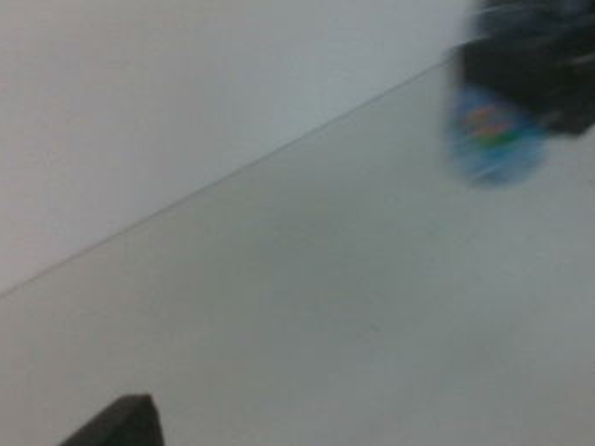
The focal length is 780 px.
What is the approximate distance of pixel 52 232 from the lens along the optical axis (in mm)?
618

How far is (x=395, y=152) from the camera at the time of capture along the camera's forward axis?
706 mm

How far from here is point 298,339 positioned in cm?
55.8

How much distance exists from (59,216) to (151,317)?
0.103 meters

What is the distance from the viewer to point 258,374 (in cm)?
54.1

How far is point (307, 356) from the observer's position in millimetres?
545

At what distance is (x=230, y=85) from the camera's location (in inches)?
25.30

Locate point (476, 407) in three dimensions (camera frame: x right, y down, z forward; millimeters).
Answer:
(114, 117, 488)

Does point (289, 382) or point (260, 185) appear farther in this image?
point (260, 185)

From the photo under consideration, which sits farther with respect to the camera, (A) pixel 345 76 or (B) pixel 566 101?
(A) pixel 345 76

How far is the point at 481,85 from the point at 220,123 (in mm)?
294

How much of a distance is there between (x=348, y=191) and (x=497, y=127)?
0.269m

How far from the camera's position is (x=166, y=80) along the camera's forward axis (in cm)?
60.7

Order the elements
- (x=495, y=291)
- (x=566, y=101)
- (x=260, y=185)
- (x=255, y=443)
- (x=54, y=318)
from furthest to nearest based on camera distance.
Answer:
(x=260, y=185) > (x=54, y=318) > (x=495, y=291) > (x=255, y=443) > (x=566, y=101)

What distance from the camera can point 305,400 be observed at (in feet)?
1.699

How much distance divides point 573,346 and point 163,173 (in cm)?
34.5

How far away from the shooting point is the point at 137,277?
0.634 metres

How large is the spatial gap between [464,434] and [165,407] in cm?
19.9

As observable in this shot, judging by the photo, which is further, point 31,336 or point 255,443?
point 31,336

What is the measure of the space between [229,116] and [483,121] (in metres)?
0.285

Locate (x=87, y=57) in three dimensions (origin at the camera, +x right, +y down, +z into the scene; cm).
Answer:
(-14.3, -11.4, 56.4)

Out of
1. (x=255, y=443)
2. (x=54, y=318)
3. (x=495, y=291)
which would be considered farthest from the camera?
(x=54, y=318)

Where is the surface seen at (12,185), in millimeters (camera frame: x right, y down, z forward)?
(-199, -26, 580)
